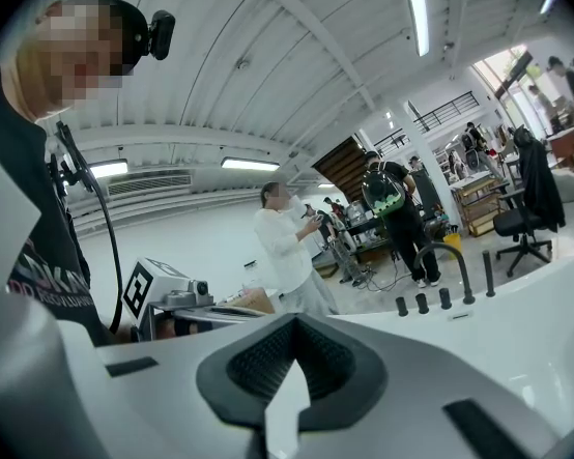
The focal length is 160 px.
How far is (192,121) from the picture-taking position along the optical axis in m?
1.492

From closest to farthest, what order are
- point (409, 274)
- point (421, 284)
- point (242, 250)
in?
point (421, 284), point (409, 274), point (242, 250)

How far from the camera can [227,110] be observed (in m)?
1.590

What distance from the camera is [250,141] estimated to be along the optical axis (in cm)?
215.5

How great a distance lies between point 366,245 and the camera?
2990 mm

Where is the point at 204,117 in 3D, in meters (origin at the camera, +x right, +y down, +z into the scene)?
(-0.986, -1.336, 1.533)

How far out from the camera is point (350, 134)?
2.763 m

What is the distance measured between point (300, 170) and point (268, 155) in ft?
3.366

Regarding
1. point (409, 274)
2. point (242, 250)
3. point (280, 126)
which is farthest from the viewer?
point (242, 250)

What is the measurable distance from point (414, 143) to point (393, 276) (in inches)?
88.47

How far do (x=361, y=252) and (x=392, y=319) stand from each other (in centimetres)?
256.8

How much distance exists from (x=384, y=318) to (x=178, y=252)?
9.752ft

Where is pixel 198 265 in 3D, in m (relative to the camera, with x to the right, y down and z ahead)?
(-1.595, 0.639, 2.569)

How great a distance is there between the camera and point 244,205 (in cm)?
364.3

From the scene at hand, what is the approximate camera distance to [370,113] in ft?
7.575

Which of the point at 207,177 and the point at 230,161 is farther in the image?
the point at 207,177

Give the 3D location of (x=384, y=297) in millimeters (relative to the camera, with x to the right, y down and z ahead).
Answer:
(1159, 808, 1565)

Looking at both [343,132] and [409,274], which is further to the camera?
[343,132]

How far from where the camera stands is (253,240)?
350.2cm

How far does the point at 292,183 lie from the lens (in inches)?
163.19

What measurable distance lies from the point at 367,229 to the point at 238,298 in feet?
8.043

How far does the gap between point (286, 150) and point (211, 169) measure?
1371 millimetres

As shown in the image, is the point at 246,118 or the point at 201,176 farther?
the point at 201,176
